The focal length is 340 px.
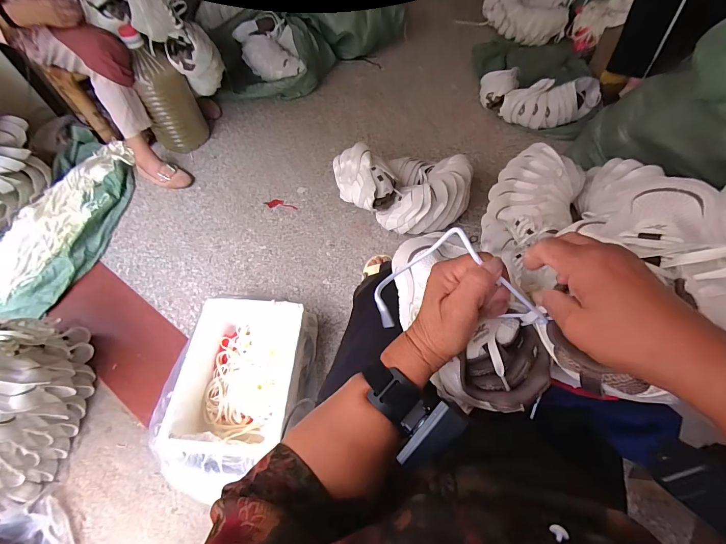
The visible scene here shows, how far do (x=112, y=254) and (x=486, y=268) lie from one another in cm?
123.8

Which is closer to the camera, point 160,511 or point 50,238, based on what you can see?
point 160,511

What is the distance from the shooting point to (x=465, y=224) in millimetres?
1151

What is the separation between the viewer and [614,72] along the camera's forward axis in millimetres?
1395

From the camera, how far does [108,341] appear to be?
0.962 metres

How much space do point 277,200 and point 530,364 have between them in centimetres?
107.5

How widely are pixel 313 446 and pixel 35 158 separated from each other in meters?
1.471

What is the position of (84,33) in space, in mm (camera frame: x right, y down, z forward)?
(-840, -719, 1010)

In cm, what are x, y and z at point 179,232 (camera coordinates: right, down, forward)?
(-63.7, -13.7, 116.6)

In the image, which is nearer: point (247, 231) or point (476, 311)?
point (476, 311)

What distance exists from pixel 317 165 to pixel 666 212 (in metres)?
1.172

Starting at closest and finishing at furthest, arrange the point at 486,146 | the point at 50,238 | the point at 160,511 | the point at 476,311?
1. the point at 476,311
2. the point at 160,511
3. the point at 50,238
4. the point at 486,146

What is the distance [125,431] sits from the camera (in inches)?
34.28

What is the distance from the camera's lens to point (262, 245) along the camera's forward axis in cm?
112.8

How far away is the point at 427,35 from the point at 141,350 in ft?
6.712

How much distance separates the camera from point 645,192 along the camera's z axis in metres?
0.322

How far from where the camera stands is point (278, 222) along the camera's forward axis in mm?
1179

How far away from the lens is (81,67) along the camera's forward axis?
1.079 m

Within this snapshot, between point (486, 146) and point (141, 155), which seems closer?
point (141, 155)

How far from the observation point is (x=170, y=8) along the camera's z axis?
1.038 meters

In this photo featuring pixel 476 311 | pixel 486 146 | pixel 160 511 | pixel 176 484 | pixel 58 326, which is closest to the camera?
pixel 476 311

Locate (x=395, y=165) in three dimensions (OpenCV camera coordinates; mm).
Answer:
(109, -352, 1109)

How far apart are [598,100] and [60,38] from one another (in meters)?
1.927
